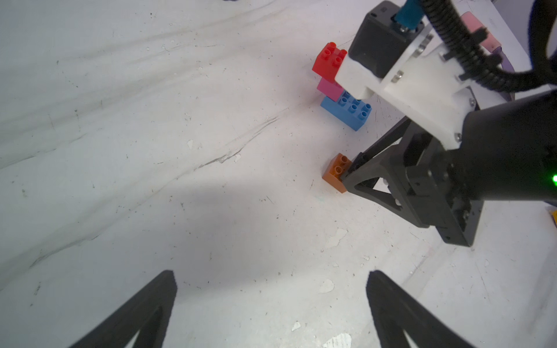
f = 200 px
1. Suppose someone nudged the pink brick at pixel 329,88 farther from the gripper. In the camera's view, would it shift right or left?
Right.
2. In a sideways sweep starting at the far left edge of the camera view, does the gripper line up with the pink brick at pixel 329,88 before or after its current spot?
After.
